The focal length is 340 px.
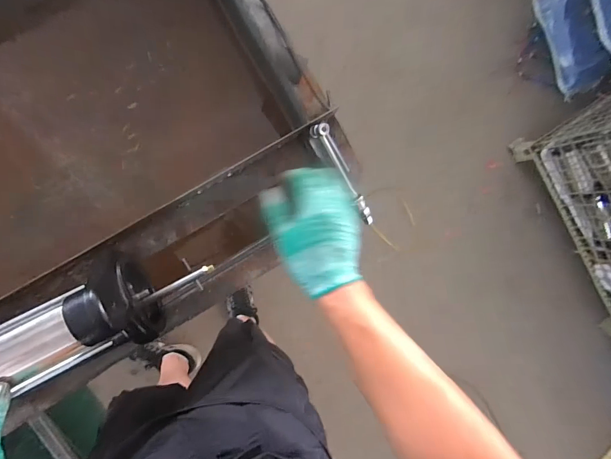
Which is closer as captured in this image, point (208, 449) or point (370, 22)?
point (208, 449)

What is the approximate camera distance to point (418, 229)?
175.3 centimetres

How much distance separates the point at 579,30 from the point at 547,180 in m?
0.53

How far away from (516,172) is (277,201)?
4.680ft

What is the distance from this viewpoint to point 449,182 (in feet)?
5.39

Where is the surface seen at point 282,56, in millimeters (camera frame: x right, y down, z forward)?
(-35, -255, 505)

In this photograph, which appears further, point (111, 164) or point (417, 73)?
point (417, 73)

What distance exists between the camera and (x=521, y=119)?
1442 mm

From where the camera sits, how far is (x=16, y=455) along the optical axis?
3.419ft

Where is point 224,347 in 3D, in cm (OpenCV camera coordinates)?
(-15.6, 22.4, 64.9)

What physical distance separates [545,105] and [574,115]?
0.365 ft

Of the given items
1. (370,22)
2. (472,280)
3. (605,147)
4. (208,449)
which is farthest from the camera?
(472,280)

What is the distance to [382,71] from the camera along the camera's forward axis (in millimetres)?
1347

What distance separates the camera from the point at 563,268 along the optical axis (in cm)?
151.8

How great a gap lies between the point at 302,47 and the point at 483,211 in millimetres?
1094

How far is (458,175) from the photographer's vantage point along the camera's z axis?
1619 mm

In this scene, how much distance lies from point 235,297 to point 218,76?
0.71 metres

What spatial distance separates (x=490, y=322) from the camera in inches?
72.55

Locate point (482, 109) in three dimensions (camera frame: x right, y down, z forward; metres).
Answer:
(0.745, -0.508, 1.495)

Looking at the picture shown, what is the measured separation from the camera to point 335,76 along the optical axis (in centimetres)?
138.6

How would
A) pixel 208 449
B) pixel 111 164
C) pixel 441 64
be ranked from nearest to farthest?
1. pixel 208 449
2. pixel 111 164
3. pixel 441 64

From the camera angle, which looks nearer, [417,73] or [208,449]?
[208,449]

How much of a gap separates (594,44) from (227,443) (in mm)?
1663
